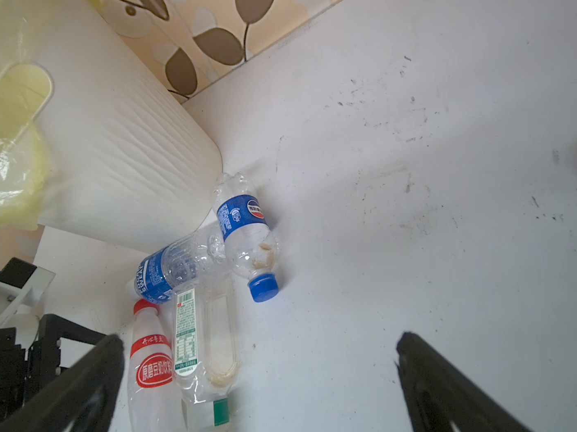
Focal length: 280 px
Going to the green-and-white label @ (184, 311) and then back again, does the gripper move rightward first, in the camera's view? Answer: no
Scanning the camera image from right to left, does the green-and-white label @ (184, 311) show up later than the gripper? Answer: yes
